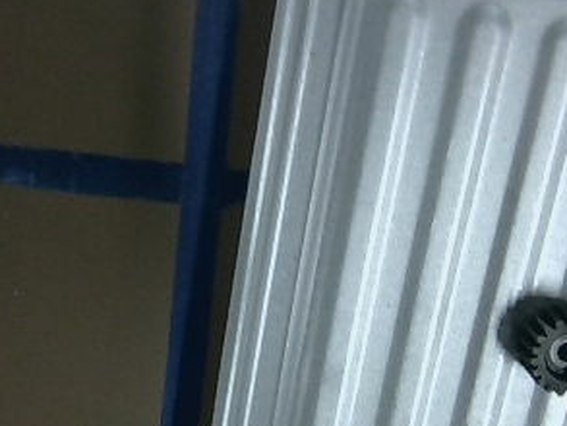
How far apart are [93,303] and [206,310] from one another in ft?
0.092

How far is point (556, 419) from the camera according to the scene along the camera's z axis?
0.238m

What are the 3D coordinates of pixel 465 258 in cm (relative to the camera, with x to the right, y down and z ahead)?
(4.6, 1.2, 22.7)

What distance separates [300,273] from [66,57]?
0.076 m

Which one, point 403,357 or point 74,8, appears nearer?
point 74,8

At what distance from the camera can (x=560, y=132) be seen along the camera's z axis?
0.731 feet

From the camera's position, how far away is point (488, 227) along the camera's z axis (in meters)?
0.226

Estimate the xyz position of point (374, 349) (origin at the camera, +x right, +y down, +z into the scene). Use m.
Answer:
(0.023, 0.035, 0.230)

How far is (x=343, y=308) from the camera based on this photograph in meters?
0.228

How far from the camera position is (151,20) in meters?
0.212

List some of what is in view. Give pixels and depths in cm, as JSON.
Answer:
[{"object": "ribbed metal tray", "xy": [417, 70], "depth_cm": 21.7}]

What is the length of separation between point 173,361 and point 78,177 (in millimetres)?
52

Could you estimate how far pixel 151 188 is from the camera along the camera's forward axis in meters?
0.220

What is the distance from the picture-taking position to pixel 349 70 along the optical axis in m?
0.217

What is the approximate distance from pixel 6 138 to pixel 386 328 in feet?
0.342

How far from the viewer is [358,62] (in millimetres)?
216
